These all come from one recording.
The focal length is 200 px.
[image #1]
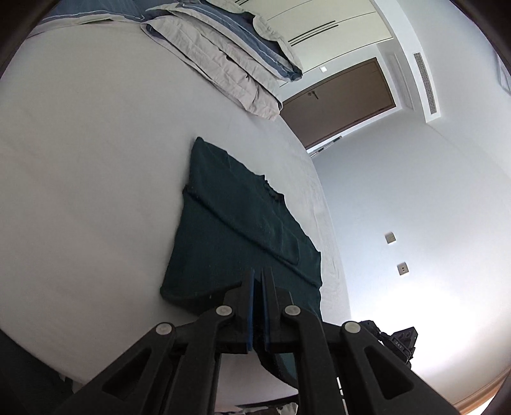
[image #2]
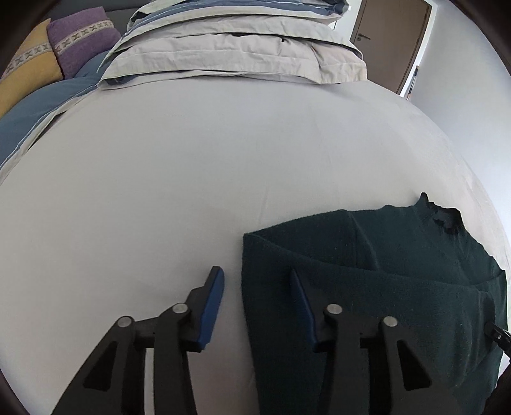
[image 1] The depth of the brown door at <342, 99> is 222.3 centimetres.
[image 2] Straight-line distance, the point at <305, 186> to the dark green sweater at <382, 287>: 11.7 centimetres.
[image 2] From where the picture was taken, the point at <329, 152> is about 21.3 centimetres away.
